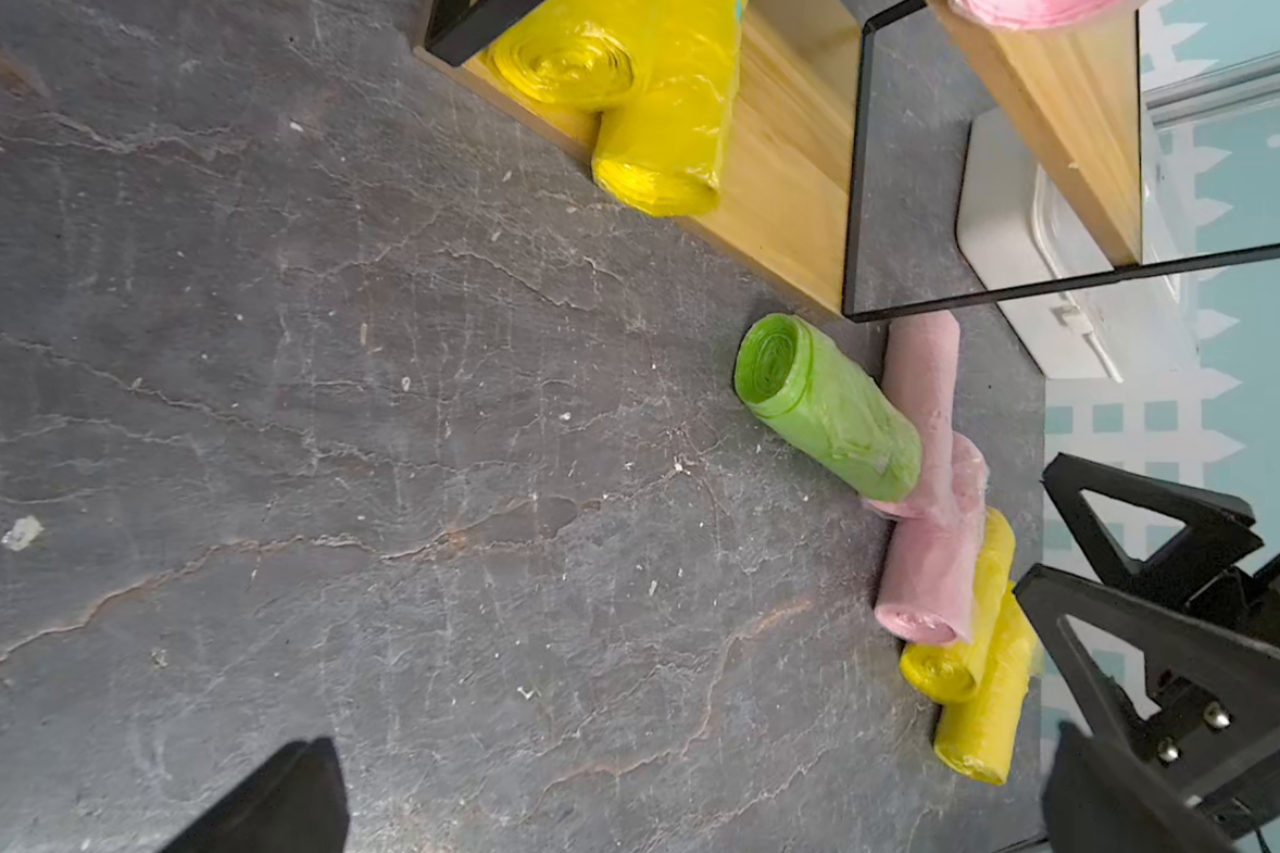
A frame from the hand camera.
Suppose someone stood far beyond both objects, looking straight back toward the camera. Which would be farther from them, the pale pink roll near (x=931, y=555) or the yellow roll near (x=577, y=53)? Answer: the yellow roll
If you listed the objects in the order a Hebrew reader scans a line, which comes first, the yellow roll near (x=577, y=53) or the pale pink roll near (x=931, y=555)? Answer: the pale pink roll
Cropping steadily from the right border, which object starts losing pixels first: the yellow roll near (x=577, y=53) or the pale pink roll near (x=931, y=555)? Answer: the pale pink roll
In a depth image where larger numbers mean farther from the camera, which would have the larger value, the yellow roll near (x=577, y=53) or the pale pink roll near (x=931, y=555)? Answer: the pale pink roll
